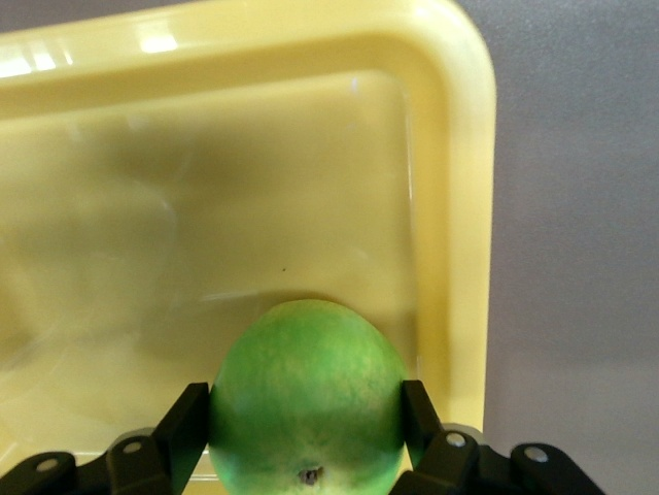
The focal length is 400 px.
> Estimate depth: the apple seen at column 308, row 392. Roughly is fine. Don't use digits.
Thirteen centimetres.
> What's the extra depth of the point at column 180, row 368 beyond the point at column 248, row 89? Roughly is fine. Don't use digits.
Six centimetres.
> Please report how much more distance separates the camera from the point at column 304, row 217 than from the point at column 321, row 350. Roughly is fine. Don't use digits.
Two centimetres.
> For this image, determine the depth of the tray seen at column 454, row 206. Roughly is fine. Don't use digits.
Thirteen centimetres.
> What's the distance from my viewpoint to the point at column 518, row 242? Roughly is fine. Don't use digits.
Sixteen centimetres.
